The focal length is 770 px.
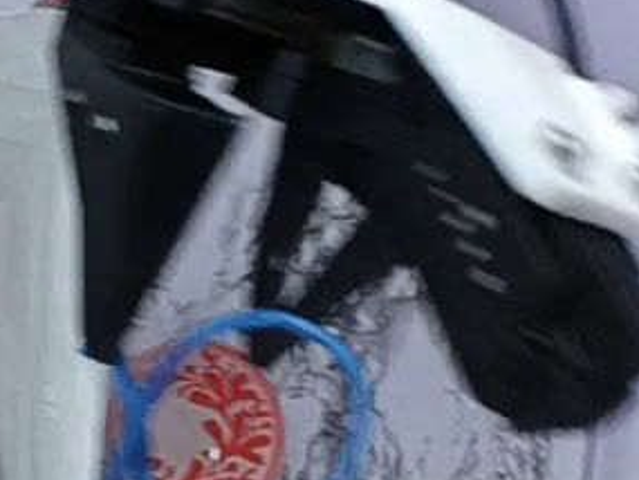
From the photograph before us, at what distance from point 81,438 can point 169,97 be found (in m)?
0.10

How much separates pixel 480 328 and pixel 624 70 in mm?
864

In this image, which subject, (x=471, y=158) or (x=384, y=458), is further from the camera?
(x=384, y=458)

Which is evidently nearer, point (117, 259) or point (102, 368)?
point (117, 259)

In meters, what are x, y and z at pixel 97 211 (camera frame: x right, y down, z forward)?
(-0.047, -0.006, 0.161)

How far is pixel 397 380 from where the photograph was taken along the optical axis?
614 mm

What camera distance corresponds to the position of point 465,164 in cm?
11.2

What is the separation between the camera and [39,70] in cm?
23.9

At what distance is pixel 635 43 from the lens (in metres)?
0.83

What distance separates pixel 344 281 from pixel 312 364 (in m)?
0.38

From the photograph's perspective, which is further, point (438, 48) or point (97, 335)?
point (97, 335)

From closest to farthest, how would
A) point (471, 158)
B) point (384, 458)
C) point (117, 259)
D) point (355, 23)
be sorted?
point (471, 158), point (355, 23), point (117, 259), point (384, 458)

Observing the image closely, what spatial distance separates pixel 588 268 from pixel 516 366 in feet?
0.06

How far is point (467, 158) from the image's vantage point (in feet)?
0.37

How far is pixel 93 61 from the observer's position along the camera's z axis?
0.15m

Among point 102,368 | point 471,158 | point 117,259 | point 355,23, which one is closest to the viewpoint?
point 471,158

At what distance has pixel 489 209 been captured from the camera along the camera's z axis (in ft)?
0.35

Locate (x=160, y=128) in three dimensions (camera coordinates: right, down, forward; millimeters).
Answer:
(-30, -21, 142)

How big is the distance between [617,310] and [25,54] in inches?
7.79

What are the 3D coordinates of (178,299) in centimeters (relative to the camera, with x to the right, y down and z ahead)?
(-9.6, 4.1, 52.2)

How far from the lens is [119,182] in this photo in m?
0.15

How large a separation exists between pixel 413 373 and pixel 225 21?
1.671 ft

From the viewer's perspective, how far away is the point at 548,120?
0.362 ft
